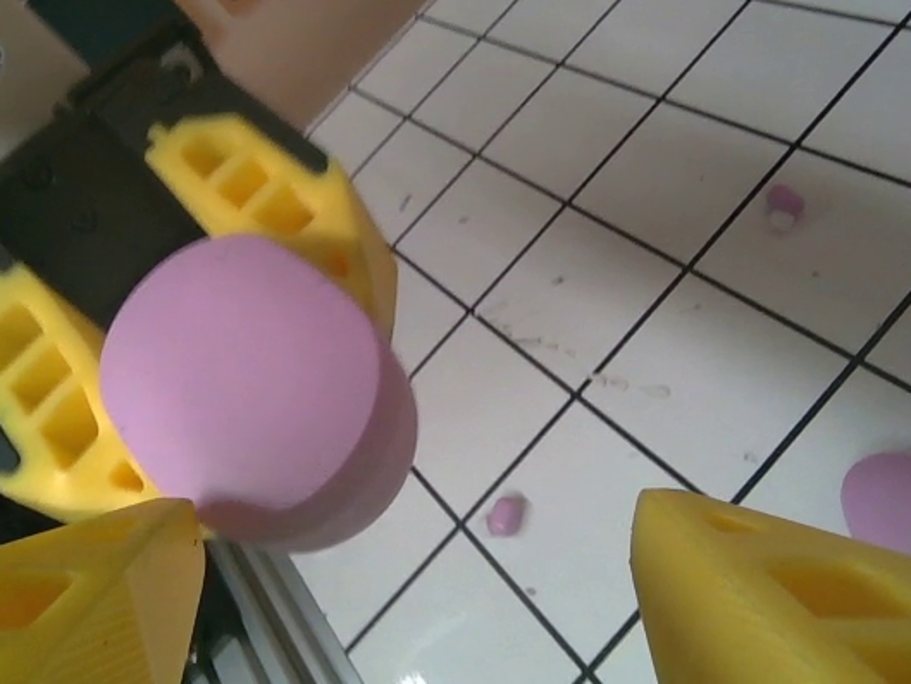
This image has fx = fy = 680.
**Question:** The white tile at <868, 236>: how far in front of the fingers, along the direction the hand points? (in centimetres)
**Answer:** 26

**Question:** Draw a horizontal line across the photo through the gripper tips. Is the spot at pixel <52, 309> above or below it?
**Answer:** above

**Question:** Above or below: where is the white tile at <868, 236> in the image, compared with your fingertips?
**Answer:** above

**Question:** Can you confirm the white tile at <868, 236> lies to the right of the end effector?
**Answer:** yes

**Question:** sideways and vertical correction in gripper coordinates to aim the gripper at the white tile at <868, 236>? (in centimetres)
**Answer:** right by 24, down by 7

